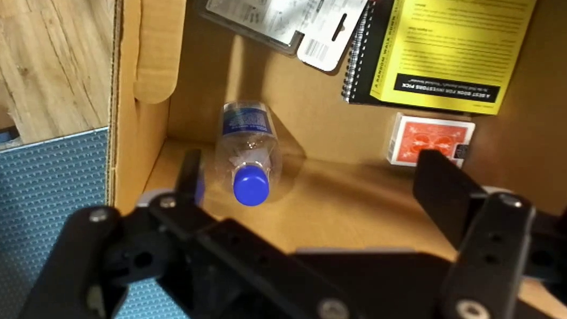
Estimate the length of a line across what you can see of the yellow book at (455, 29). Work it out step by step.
Real size ≈ 14.6 cm
Edge pixels: (391, 12), (519, 47)
Size in pixels = √((519 − 391)² + (47 − 12)²) = 133 px
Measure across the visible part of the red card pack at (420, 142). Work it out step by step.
Real size ≈ 9.4 cm
Edge pixels: (391, 139), (465, 147)
Size in pixels = √((465 − 391)² + (147 − 139)²) = 74 px
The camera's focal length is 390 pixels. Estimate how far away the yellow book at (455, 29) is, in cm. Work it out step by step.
Depth = focal length × real size / size in pixels = 390 × 14.6 / 133 = 42.8 cm
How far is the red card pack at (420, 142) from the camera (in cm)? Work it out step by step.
Depth = focal length × real size / size in pixels = 390 × 9.4 / 74 = 49.5 cm
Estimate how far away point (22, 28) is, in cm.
131.4
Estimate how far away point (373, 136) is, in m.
0.51
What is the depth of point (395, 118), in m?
0.50
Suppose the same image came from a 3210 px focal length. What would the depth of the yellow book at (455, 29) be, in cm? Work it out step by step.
Depth = focal length × real size / size in pixels = 3210 × 14.6 / 133 = 352.4 cm
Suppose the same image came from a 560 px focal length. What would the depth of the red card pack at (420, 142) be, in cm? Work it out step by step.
Depth = focal length × real size / size in pixels = 560 × 9.4 / 74 = 71.1 cm
